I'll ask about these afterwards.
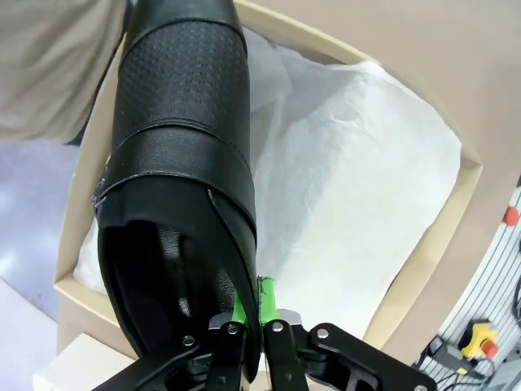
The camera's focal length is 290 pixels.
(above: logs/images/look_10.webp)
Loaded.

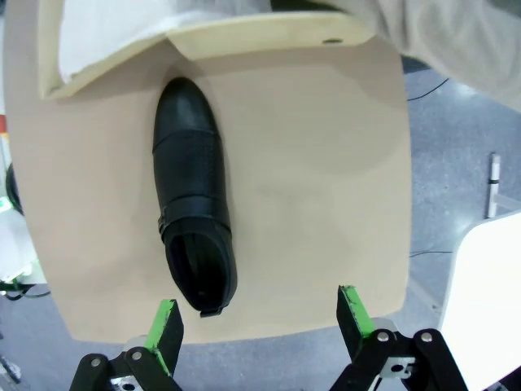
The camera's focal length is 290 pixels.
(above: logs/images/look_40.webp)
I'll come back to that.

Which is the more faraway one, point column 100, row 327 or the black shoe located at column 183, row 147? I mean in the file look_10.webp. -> point column 100, row 327
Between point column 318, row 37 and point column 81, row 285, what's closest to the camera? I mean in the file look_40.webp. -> point column 318, row 37
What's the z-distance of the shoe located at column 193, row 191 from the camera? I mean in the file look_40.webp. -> 292mm
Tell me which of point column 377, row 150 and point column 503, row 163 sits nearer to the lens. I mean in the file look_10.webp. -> point column 377, row 150
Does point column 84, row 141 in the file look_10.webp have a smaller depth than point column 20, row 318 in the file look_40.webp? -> yes
